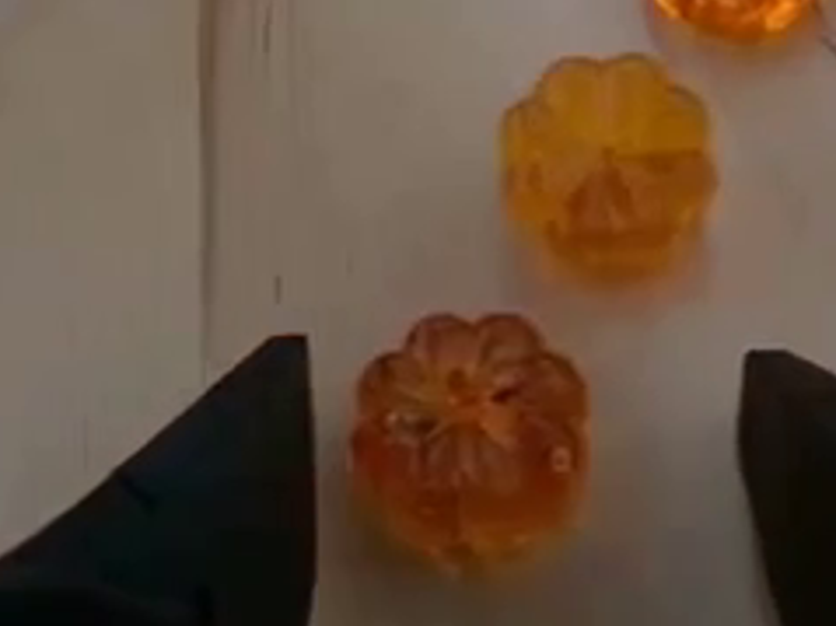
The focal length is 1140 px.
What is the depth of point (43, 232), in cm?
13.5
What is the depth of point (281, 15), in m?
0.150
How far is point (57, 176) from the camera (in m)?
0.139
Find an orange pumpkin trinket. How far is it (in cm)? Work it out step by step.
Location: (470, 438)
Opposite edges: (470, 319), (470, 571)
Size in pixels = 571 - 319 = 252 px
Physical size ≈ 2.3 cm
Depth = focal length × physical size / size in pixels = 1140 × 2.3 / 252 = 10.4 cm
